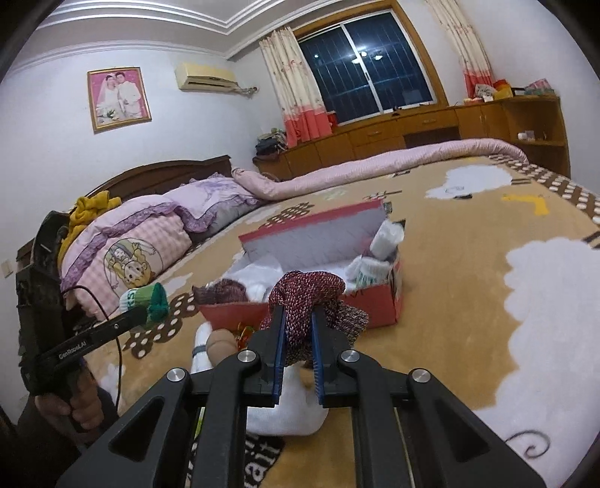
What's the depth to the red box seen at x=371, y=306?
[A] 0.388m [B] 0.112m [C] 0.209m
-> C
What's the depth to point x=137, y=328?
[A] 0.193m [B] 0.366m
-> A
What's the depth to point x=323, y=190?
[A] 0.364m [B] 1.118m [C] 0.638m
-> B
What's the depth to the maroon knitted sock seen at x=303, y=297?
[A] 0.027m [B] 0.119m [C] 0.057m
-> B
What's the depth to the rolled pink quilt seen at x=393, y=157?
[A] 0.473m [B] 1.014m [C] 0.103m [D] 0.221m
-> B
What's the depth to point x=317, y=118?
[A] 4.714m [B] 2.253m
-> B
